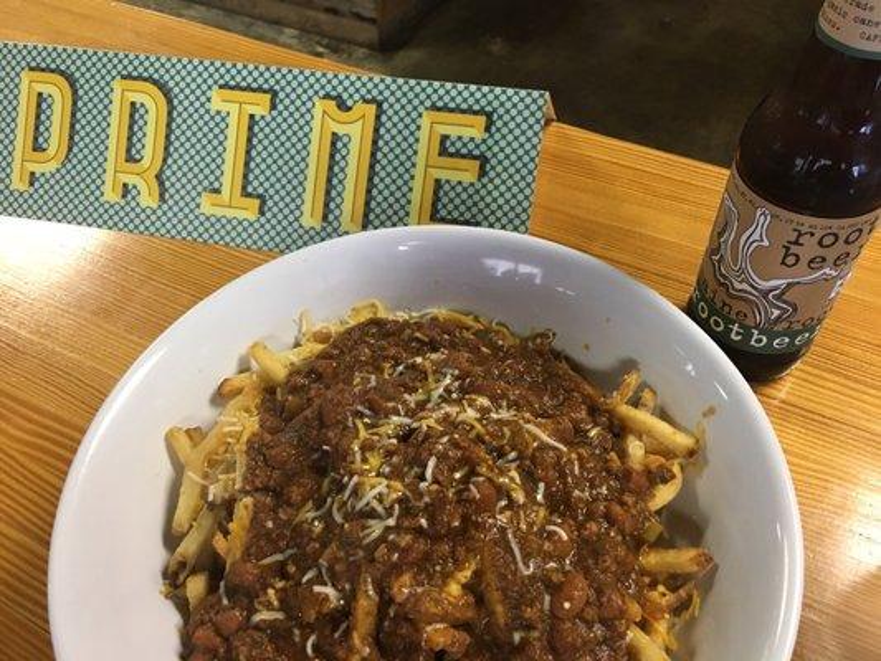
- Estimate the distance that separates the french fry at pixel column 655, row 432 and the bottle label at pixel column 772, row 271. [inches]
- 2.6 inches
- Give me the range from the camera to the spot at pixel column 126, row 341. [inches]
- 20.2 inches
- Guess how far the bottle label at pixel column 772, row 271 is from the lens. [inches]
- 17.3 inches
- Let me know the depth of the yellow letter at pixel column 354, row 166. [inches]
- 21.4 inches
- Which sits further from the lens, the letter p at pixel column 28, row 126 or the french fry at pixel column 655, row 432?
- the letter p
